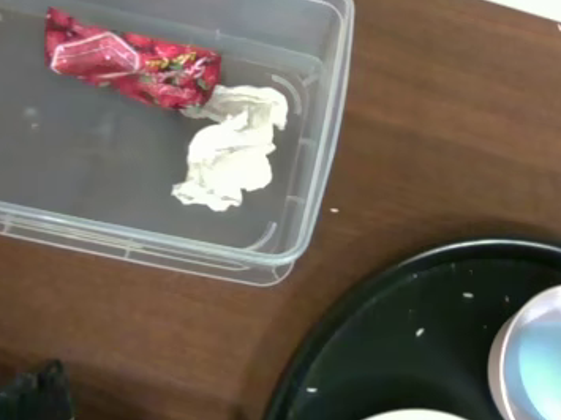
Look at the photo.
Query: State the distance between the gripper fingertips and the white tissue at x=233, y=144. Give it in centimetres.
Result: 28.7 cm.
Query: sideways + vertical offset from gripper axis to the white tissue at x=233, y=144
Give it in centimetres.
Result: Left: 6.5 cm, down: 5.1 cm.
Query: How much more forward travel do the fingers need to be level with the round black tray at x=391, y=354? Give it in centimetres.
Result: 20.9 cm.
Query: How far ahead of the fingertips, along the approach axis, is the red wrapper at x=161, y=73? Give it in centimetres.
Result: 31.4 cm.
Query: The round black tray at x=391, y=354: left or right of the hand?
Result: Right.
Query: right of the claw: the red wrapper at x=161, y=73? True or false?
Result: False.
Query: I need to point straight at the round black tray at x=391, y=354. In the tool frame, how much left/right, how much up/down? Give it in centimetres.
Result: Right: 4.7 cm, down: 18.5 cm.
